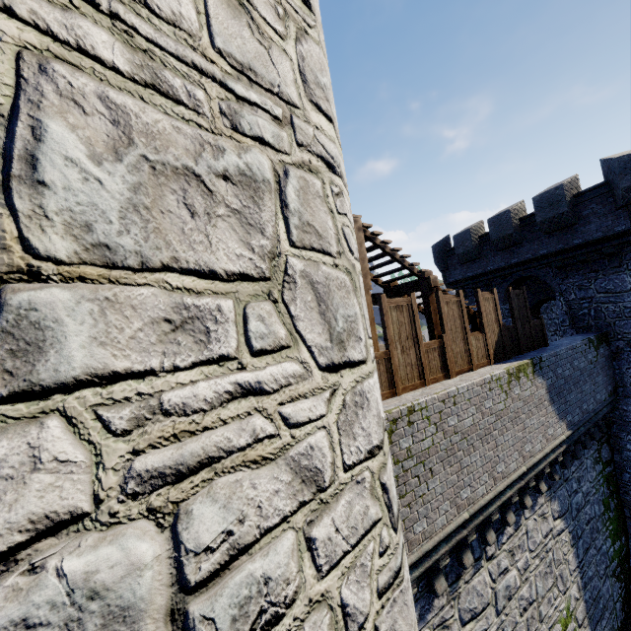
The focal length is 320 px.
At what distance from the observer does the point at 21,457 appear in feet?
2.99

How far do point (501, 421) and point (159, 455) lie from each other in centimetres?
859

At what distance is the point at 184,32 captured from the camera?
1.58m

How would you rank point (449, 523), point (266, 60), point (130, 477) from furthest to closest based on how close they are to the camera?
point (449, 523) > point (266, 60) > point (130, 477)

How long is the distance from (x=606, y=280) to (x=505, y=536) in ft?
37.8

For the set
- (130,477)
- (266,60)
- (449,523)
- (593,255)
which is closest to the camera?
(130,477)

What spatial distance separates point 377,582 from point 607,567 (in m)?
15.4

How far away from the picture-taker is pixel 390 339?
686 centimetres

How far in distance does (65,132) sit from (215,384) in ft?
3.58

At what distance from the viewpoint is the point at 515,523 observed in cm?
834

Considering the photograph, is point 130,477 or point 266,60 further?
point 266,60

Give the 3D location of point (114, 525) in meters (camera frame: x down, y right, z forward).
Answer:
(0.70, -0.67, 1.05)

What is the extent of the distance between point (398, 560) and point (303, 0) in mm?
4323

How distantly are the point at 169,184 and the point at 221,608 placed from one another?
5.84 feet

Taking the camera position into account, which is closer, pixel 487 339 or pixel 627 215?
pixel 487 339

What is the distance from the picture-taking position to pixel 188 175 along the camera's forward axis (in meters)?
1.47

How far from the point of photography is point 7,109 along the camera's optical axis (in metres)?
1.01

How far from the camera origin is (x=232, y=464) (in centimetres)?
141

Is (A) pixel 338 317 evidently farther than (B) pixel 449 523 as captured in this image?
No

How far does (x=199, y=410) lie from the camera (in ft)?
4.37

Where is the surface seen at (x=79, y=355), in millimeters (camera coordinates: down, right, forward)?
(133, -787, 1052)

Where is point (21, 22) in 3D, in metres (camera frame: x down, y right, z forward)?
(-1.00, -1.00, 1.08)

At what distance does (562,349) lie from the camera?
10.5 m
